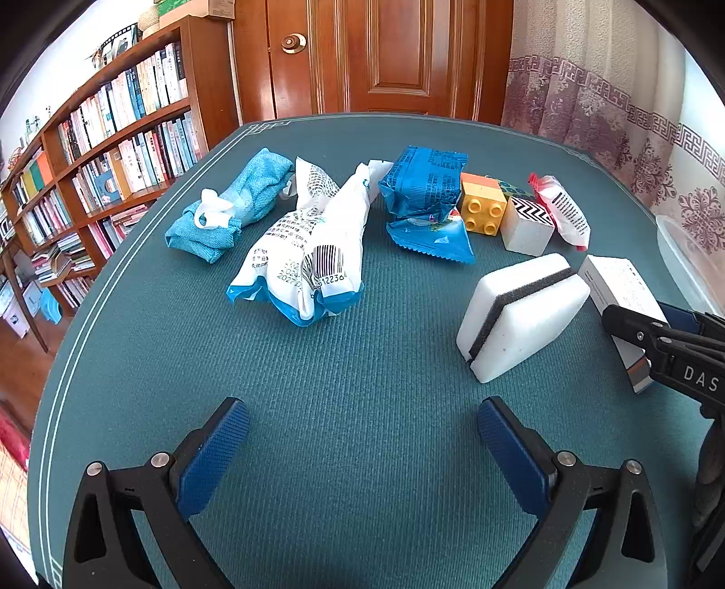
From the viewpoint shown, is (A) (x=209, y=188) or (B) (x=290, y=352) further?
(A) (x=209, y=188)

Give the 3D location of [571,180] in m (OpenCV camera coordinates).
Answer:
(0.298, -0.199, 0.283)

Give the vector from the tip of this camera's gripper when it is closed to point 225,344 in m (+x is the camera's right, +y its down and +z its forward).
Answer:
(-0.072, -0.021, 0.002)

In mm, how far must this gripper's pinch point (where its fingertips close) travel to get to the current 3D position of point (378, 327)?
32

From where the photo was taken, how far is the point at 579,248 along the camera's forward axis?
0.571 feet

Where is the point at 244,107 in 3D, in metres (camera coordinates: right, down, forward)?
(-0.390, -0.683, 0.651)

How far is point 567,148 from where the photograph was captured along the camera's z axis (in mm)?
399

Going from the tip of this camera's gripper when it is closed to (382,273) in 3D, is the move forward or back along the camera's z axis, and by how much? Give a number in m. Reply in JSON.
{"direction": "forward", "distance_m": 0.031}

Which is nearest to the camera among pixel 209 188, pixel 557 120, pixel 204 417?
pixel 204 417

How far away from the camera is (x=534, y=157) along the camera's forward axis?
0.319 m

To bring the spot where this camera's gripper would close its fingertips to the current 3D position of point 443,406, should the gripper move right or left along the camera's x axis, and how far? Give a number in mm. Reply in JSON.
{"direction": "right", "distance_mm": 34}

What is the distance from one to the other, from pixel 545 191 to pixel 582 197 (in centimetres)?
18.1

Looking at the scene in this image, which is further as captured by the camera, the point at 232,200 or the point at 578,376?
the point at 232,200

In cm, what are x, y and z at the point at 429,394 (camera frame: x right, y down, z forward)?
(2.8, 3.3, 11.7)

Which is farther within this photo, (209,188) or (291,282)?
(209,188)

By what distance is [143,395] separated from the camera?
0.367 feet

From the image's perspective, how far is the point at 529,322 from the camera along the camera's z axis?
0.290 feet

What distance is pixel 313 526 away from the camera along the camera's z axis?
0.083 metres

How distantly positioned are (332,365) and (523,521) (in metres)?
0.113

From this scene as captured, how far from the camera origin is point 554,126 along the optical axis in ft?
1.276

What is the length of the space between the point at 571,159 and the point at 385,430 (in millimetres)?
572

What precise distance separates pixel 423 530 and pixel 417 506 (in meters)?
0.011

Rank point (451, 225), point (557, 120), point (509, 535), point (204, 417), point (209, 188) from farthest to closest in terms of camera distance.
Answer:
point (557, 120)
point (209, 188)
point (451, 225)
point (204, 417)
point (509, 535)

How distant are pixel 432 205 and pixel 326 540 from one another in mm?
171

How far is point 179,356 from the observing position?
128 mm

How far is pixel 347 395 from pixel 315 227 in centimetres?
7.6

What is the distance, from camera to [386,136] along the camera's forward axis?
32.5cm
